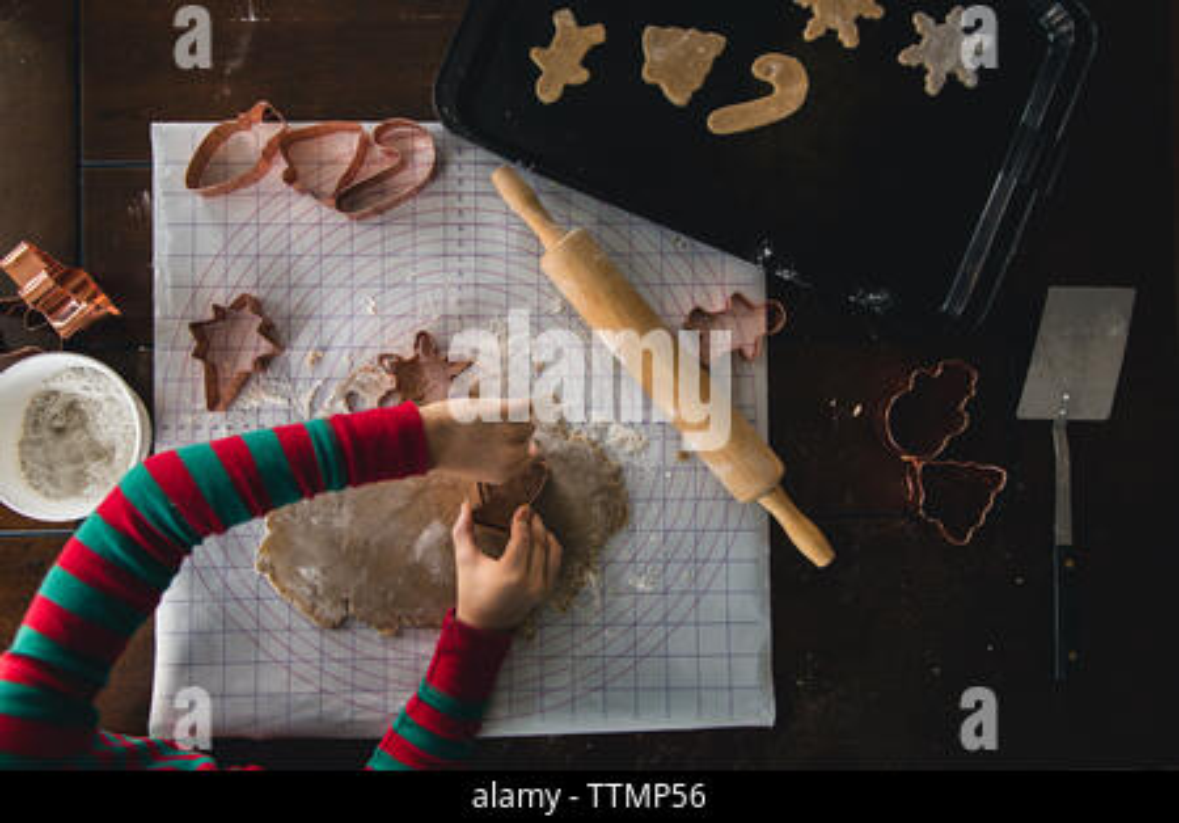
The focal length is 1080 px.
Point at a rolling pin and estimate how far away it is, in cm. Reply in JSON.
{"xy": [640, 318], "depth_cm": 87.6}
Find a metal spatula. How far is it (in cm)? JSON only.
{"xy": [1072, 399], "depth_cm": 91.3}
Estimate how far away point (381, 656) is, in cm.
90.8
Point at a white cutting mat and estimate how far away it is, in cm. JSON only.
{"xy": [368, 307], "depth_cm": 91.9}
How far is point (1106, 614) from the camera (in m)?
0.921
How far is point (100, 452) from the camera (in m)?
0.881
